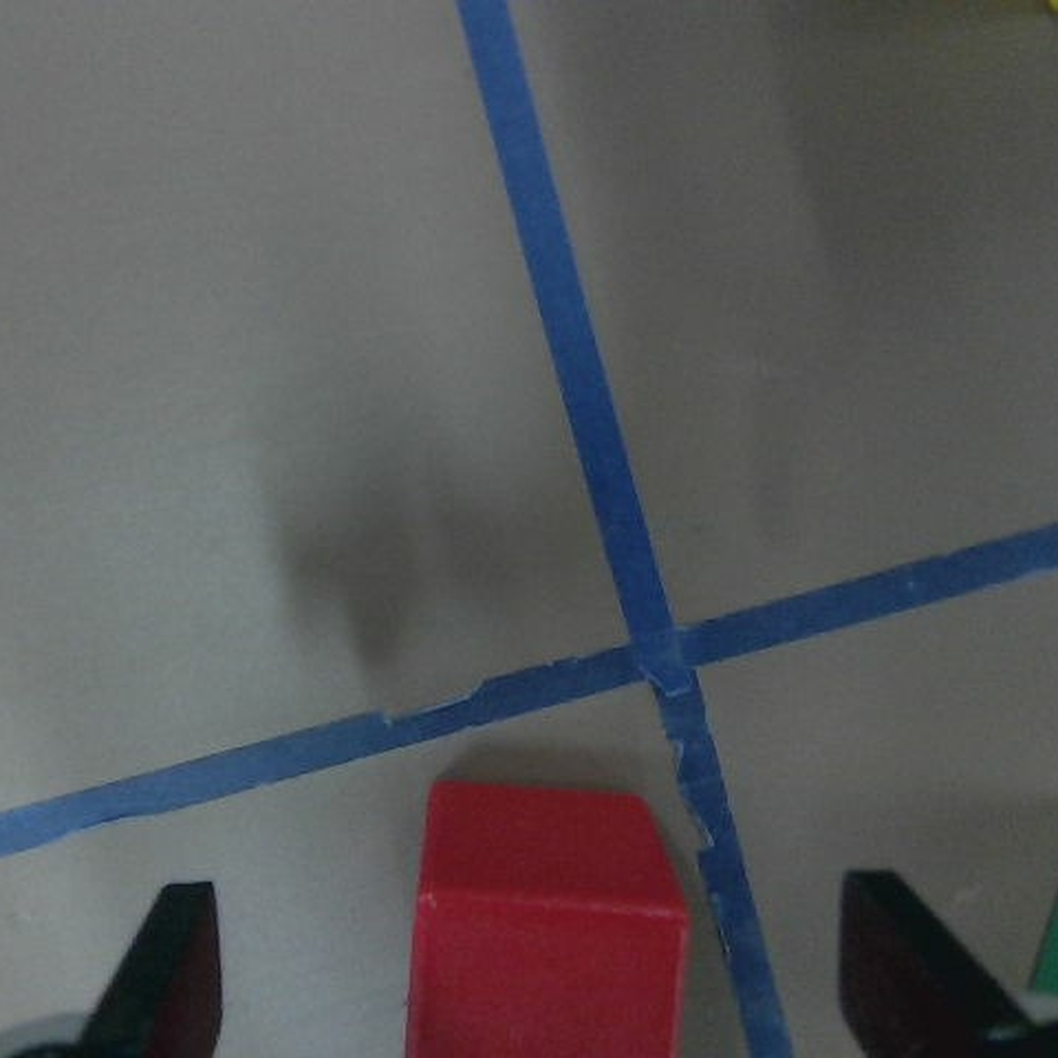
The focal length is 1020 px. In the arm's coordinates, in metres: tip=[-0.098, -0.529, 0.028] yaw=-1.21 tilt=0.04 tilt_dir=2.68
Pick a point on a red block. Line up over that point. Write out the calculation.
Red block: at (552, 904)
Going straight down, the gripper lands at: (519, 877)
Error right in the image ≈ 0.005 m
Error up in the image ≈ -0.003 m
Image right, in the arm's axes = (cos(yaw), sin(yaw)) = (cos(-1.21), sin(-1.21)) = (0.353, -0.936)
Image up, in the arm's axes = (-sin(yaw), cos(yaw)) = (0.936, 0.353)
Move = error right × image right + error up × image up = 0.005 × (0.353, -0.936) + (-0.003) × (0.936, 0.353) = (-0.001, -0.006) m
Goal = tip + move = (-0.098, -0.529) + (-0.001, -0.006) = (-0.099, -0.535) m
Length of the move = √((-0.001)² + (-0.006)²) = 0.006 m
Already lined up (within 0.02 m)? 0.006 < 0.02, so yes
